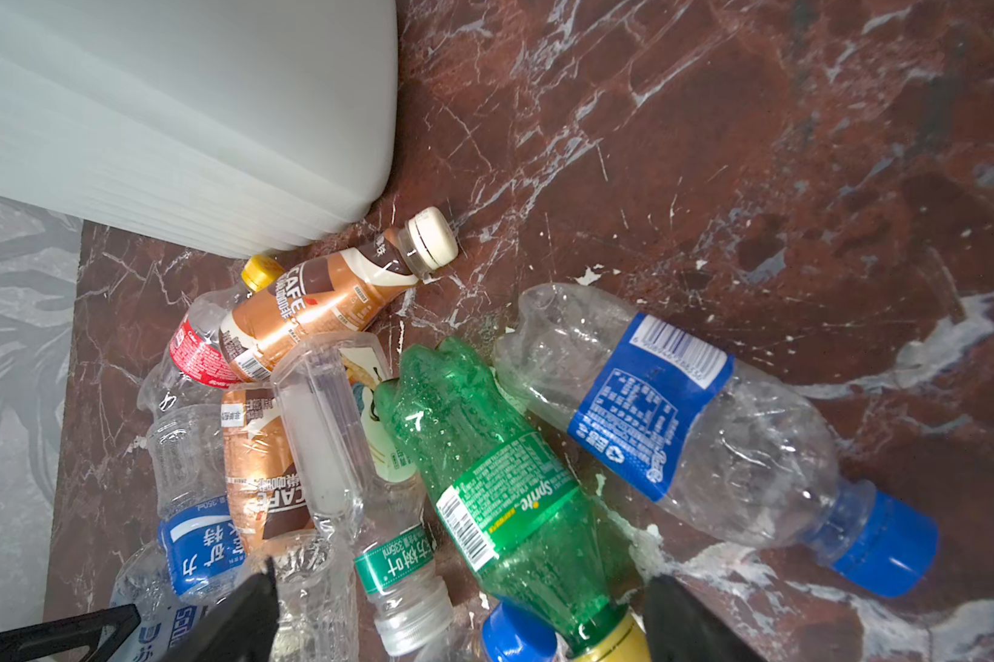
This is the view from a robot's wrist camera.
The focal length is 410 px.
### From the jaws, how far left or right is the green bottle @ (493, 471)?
It's 0.018 metres to the right.

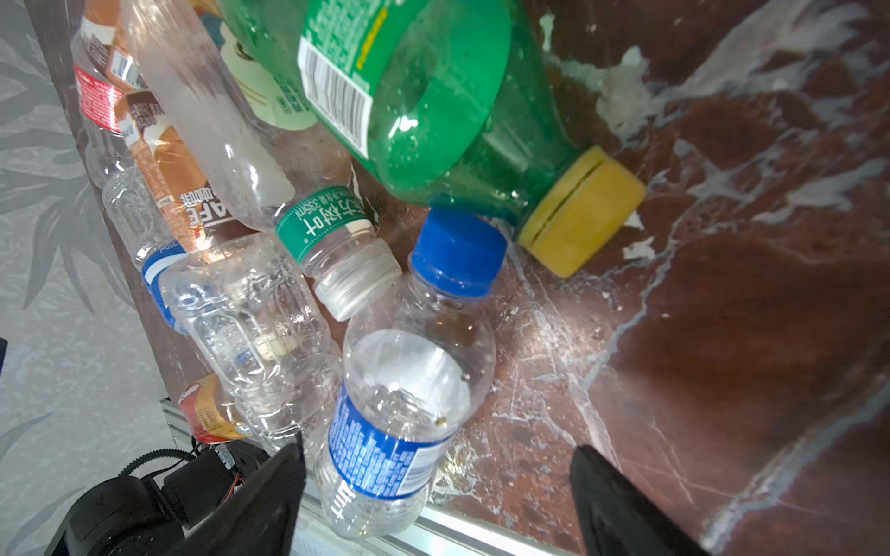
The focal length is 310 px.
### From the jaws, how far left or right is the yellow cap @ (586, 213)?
It's 0.037 metres to the right.

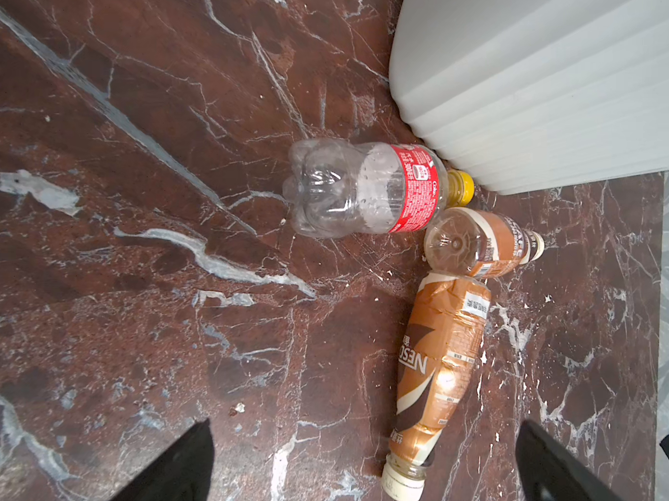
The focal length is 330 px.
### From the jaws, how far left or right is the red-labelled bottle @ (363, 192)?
It's 0.002 metres to the right.

